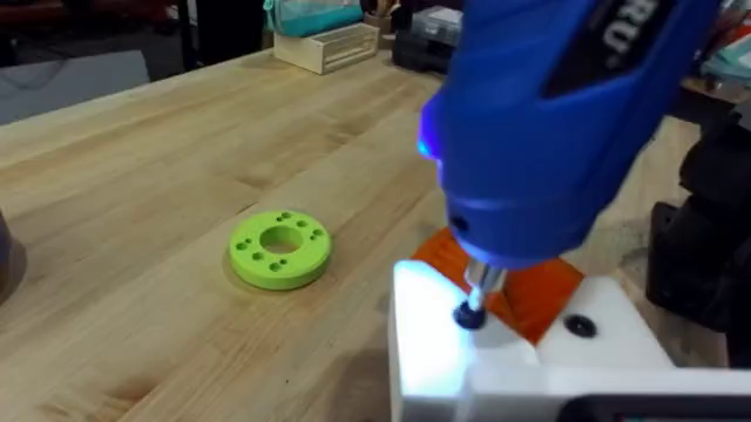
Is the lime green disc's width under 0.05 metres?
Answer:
No.
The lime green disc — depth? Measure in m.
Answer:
0.398 metres.
